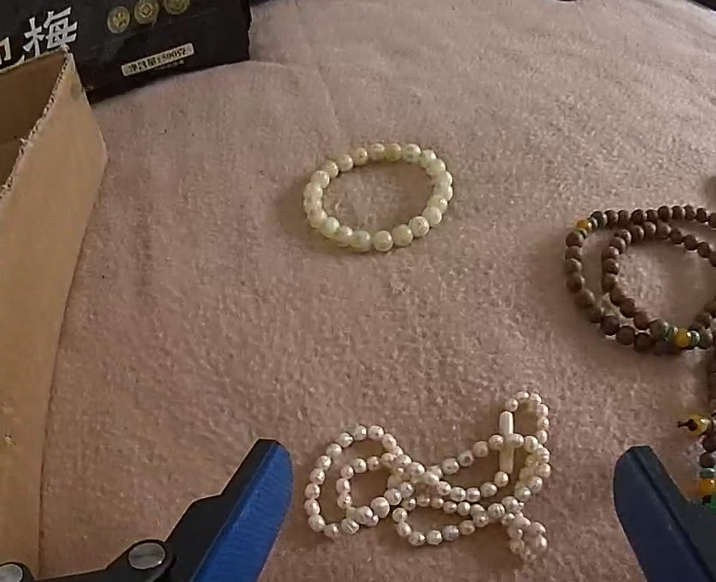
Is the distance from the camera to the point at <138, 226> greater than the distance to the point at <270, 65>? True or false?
False
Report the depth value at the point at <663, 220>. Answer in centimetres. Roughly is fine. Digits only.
19
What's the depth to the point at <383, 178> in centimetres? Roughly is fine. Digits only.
22
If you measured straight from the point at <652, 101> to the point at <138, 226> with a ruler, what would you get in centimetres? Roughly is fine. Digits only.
27
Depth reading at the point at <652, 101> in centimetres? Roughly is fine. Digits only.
25
